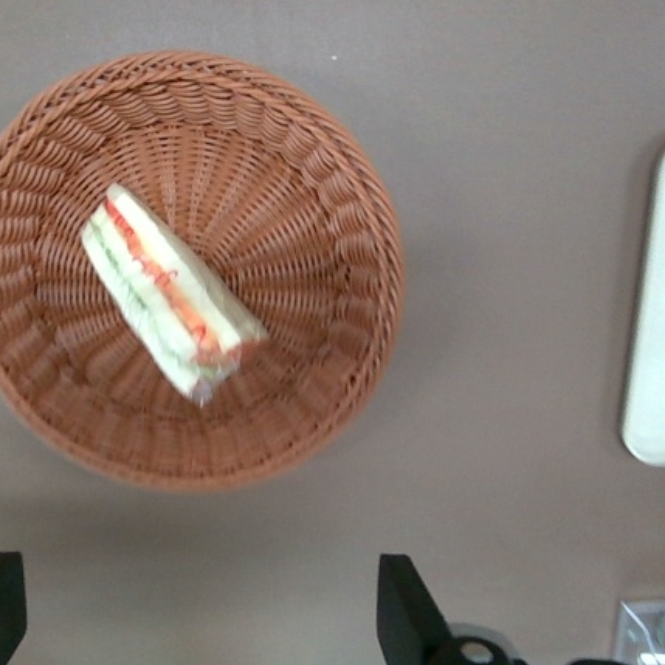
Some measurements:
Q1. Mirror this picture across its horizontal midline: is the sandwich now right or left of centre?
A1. left

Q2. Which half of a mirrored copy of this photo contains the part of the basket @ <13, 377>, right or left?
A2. right

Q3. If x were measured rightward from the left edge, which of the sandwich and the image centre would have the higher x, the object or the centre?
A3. the centre

